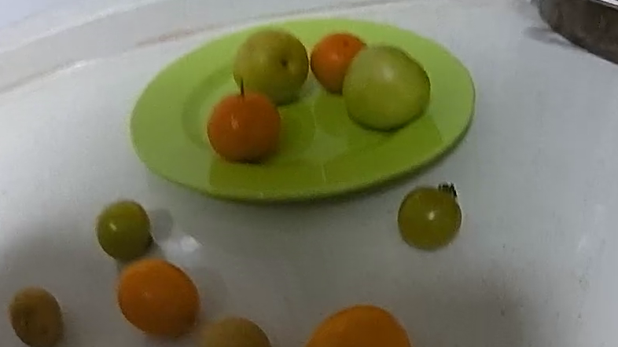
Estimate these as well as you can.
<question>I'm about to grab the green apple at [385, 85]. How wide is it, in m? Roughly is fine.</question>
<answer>0.05 m</answer>
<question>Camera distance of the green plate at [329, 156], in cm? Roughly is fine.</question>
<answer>27 cm</answer>
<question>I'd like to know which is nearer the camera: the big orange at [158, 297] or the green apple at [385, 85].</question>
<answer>the big orange</answer>
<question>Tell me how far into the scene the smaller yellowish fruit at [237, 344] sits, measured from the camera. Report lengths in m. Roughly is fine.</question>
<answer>0.17 m</answer>
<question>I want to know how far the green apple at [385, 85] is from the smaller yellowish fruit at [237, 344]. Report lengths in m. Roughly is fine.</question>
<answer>0.16 m</answer>
